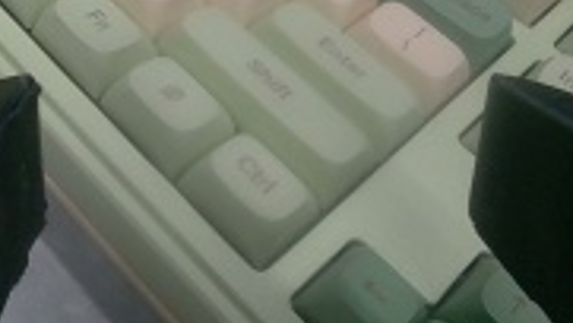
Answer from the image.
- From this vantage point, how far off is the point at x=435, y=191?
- 14.7 cm
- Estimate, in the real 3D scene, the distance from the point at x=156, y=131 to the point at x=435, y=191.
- 5.9 cm
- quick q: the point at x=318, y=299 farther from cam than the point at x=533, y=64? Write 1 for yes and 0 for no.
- 0
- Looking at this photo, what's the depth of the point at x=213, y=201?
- 12.8 cm
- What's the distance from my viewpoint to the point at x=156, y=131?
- 13.1 cm
